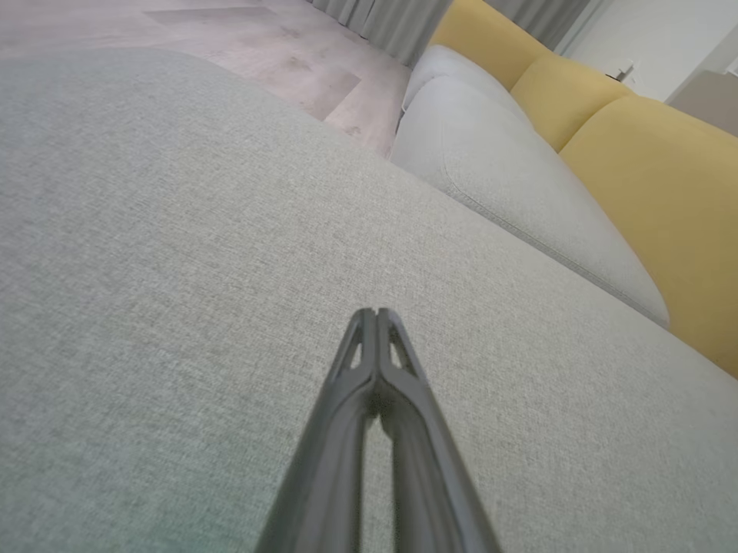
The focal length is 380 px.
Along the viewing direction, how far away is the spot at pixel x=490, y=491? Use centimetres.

About 15.9cm.

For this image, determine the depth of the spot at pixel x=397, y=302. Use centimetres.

21.6cm from the camera.

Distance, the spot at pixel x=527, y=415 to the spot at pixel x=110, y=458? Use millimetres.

They're about 190mm apart.

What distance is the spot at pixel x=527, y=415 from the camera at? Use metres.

About 0.201m from the camera.

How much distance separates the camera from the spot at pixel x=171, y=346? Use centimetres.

It's 14.0cm away.

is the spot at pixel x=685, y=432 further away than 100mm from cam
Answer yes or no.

yes

